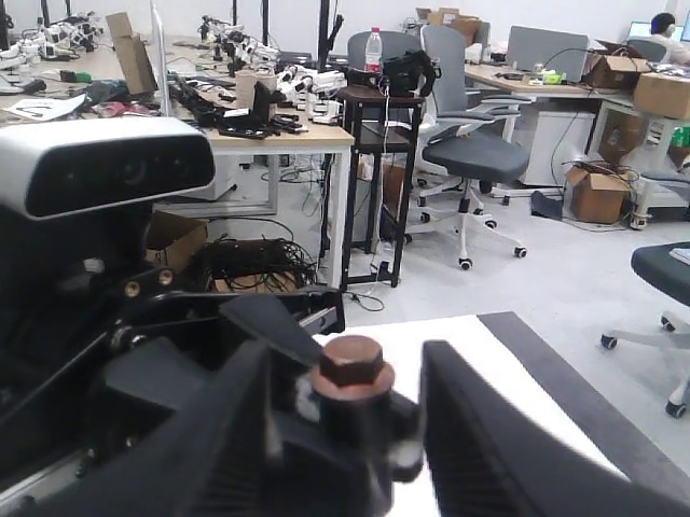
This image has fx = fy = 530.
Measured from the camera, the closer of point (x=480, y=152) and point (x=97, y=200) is point (x=97, y=200).
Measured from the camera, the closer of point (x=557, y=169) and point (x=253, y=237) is point (x=253, y=237).
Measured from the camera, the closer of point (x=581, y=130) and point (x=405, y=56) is point (x=405, y=56).
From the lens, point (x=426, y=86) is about 2.05 m away.
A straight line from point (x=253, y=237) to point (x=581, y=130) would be 2.25 m long.
